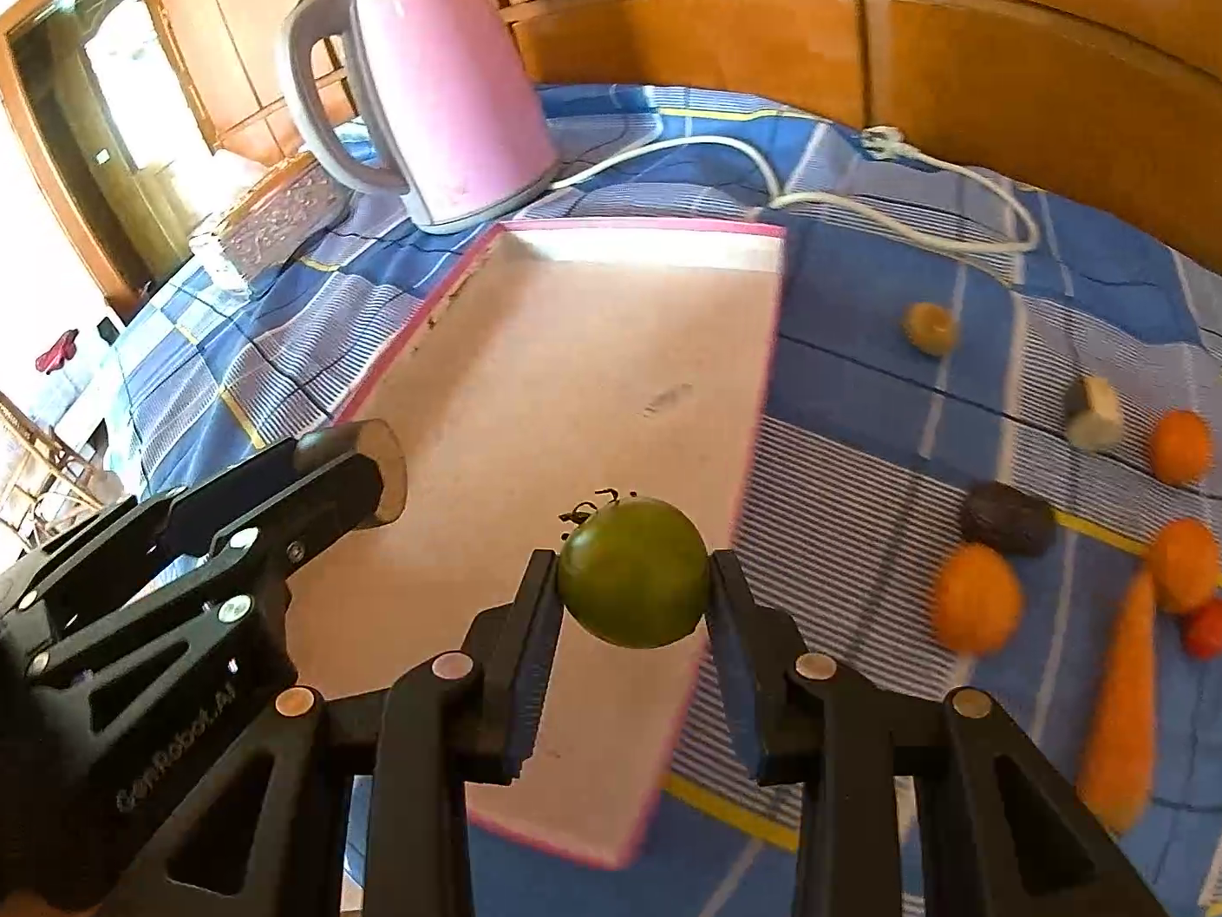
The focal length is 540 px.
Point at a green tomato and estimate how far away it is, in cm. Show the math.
Location: (634, 571)
Edges: (557, 564), (710, 574)
Size in pixels = sqrt((710 - 557)^2 + (574 - 564)^2) = 153 px
Real size: about 3.3 cm
Depth = focal length * real size / size in pixels = 540 * 3.3 / 153 = 11.6 cm
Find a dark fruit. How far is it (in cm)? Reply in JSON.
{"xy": [1007, 517], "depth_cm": 14.6}
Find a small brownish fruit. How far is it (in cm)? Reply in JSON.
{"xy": [930, 329], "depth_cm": 22.9}
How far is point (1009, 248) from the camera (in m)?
0.249
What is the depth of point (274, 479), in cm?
13.7
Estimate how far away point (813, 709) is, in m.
0.070
